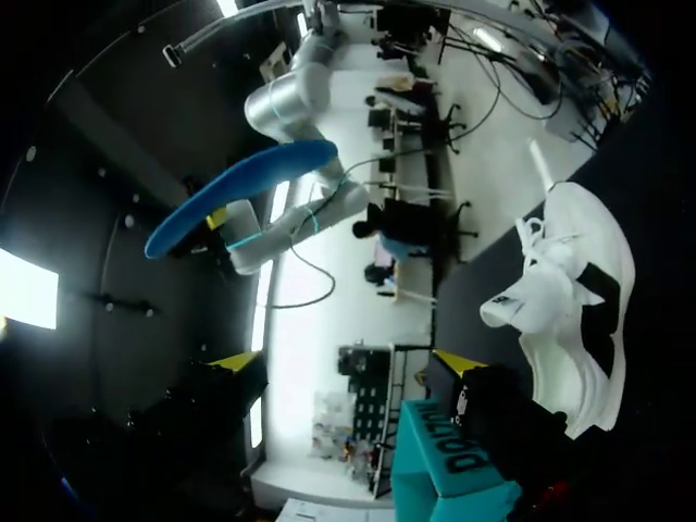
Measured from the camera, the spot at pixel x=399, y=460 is 49 cm away.
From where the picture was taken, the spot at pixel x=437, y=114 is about 256 cm away.
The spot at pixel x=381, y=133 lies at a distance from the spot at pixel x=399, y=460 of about 454 cm.
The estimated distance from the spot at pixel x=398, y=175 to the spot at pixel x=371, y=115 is 174 cm.
